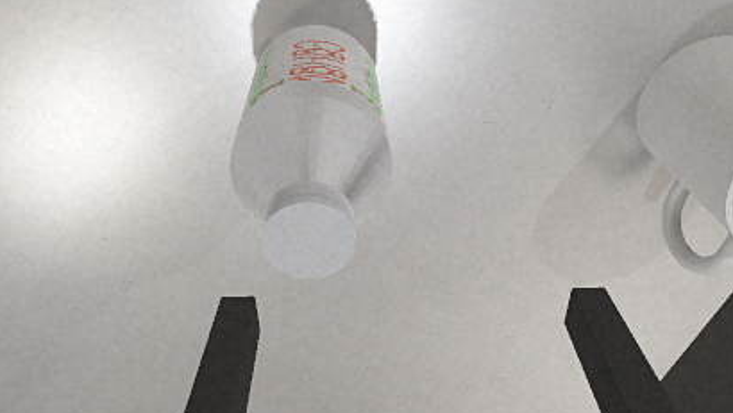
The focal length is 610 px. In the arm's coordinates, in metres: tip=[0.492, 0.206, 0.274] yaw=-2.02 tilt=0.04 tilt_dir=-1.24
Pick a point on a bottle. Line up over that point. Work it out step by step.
Bottle: at (311, 145)
Where the gripper would land: (361, 11)
Offset right in the picture ≈ -0.023 m
Offset up in the picture ≈ -0.013 m
Picture right, in the arm's axes = (cos(yaw), sin(yaw)) = (cos(-2.02), sin(-2.02)) = (-0.434, -0.901)
Picture up, in the arm's axes = (-sin(yaw), cos(yaw)) = (0.901, -0.434)
Move = offset right × picture right + offset up × picture up = -0.023 × (-0.434, -0.901) + (-0.013) × (0.901, -0.434) = (-0.002, 0.026) m
Goal = tip + move = (0.492, 0.206) + (-0.002, 0.026) = (0.490, 0.232) m
Distance to move = √((-0.002)² + 0.026²) = 0.026 m
Lined up before moving (within 0.02 m)? 0.026 ≥ 0.02, so no
